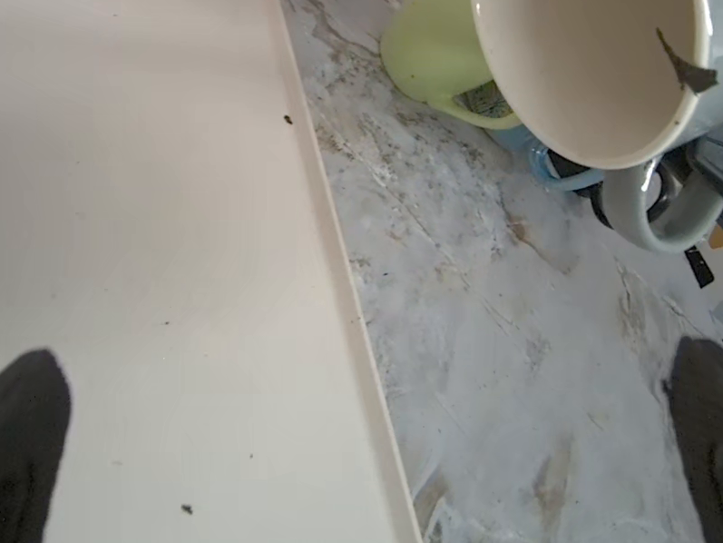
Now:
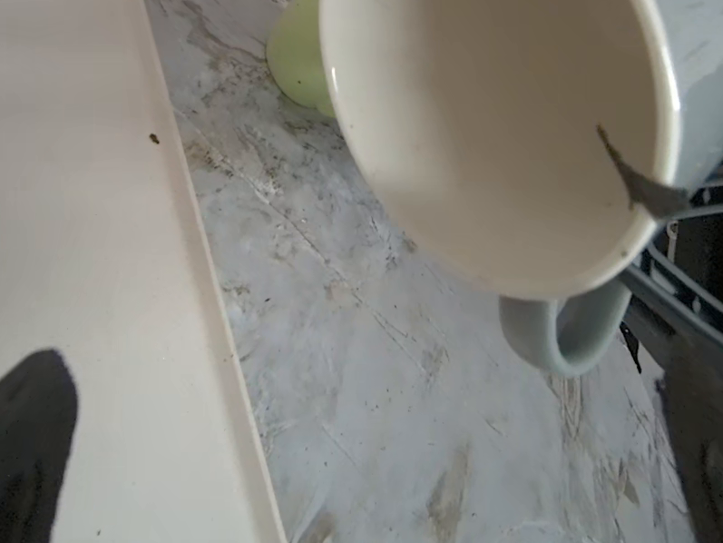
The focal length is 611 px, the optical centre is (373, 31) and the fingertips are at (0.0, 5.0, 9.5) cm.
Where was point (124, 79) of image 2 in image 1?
[261, 65]
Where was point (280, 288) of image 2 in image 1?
[396, 265]
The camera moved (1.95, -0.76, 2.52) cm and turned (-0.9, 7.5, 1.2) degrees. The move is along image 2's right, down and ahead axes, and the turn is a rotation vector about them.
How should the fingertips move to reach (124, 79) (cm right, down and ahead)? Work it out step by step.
In image 1: (261, 65)
Lens distortion: small
With the camera's turn undone = (261, 65) rotated by (0.9, -7.5, -1.2) degrees = (177, 60)
Shift in x = 177 − 124 = 53 px
Pixels from centre = 177 − 373 = -196 px
Depth = (focal length × move right − pixels from centre × move ahead) / shift = (611 × 1.95 − (-196) × 2.52) / 53 = (1191.45 − (-493.92)) / 53 = 1685.37 / 53 = 31.8 cm
Right of the camera ≈ -12.9 cm
Down from the camera ≈ 2.3 cm
From the fingertips = (right, down, depth) − fingertips = (-12.9, 2.3, 31.8) − (0.0, 5.0, 9.5) = (-12.9, -2.7, 22.3) cm
Between the fingers? no
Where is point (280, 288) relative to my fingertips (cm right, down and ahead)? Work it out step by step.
In image 1: (396, 265)
Lens distortion: small
With the camera's turn undone = (396, 265) rotated by (0.9, -7.5, -1.2) degrees = (321, 255)
Shift in x = 321 − 280 = 41 px
Pixels from centre = 321 − 373 = -52 px
Depth = (focal length × move right − pixels from centre × move ahead) / shift = (611 × 1.95 − (-52) × 2.52) / 41 = (1191.45 − (-131.04)) / 41 = 1322.49 / 41 = 32.3 cm
Right of the camera ≈ -4.9 cm
Down from the camera ≈ 12.6 cm
From the fingertips = (right, down, depth) − fingertips = (-4.9, 12.6, 32.3) − (0.0, 5.0, 9.5) = (-4.9, 7.6, 22.8) cm
Between the fingers? no
